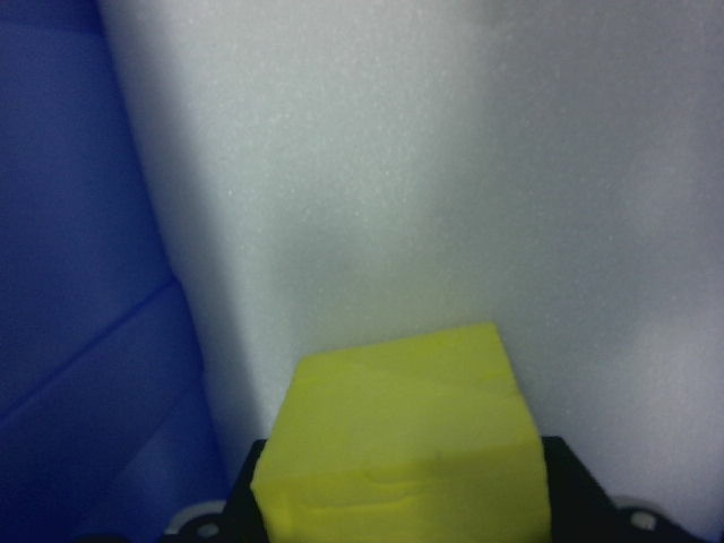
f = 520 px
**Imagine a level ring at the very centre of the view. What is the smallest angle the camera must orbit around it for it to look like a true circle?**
19 degrees

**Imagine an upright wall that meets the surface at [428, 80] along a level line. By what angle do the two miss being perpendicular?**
0 degrees

